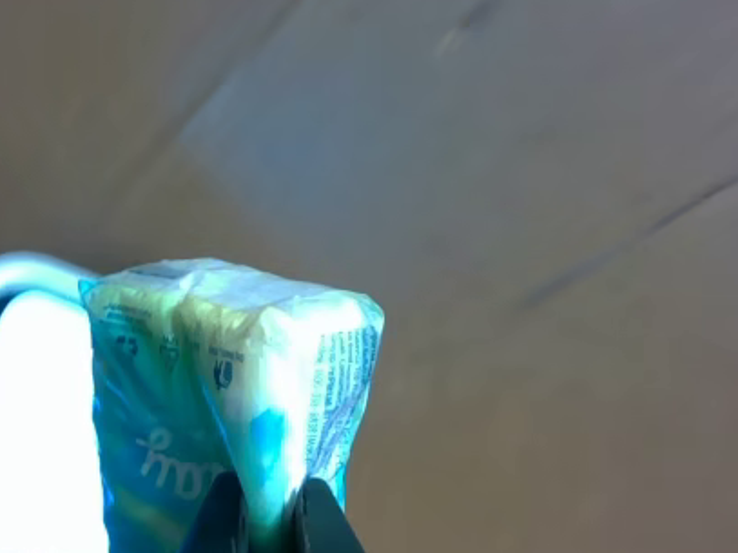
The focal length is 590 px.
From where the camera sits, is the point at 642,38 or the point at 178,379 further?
the point at 642,38

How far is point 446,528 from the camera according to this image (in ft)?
1.037

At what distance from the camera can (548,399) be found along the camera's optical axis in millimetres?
267

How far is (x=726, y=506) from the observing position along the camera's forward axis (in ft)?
0.940

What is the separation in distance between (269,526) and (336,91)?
6.39 inches

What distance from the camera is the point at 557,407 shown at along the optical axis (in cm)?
26.9

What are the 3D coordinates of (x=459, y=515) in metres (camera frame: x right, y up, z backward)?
(0.046, -0.125, -0.311)

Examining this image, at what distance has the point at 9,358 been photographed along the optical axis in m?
0.153

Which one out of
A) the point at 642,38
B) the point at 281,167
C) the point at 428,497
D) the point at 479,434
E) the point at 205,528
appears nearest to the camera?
the point at 205,528

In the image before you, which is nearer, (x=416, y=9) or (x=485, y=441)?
(x=416, y=9)

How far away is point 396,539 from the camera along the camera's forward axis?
0.323 meters

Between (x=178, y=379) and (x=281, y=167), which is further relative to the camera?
(x=281, y=167)

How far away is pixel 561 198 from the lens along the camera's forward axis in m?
0.218

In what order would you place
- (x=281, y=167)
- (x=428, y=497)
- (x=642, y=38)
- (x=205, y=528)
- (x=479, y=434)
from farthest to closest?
(x=428, y=497) → (x=479, y=434) → (x=281, y=167) → (x=642, y=38) → (x=205, y=528)

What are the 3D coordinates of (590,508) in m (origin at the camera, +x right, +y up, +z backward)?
(0.107, -0.114, -0.300)

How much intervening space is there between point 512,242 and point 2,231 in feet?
0.722

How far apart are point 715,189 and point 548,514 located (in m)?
0.176

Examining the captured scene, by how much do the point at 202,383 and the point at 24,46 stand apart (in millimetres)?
192

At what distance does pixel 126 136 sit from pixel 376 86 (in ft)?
0.326

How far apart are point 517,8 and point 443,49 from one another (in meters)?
0.024

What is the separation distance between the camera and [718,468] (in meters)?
0.276

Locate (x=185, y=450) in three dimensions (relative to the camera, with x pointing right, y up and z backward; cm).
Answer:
(-2.9, -2.8, -9.0)

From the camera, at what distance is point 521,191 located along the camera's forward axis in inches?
8.59
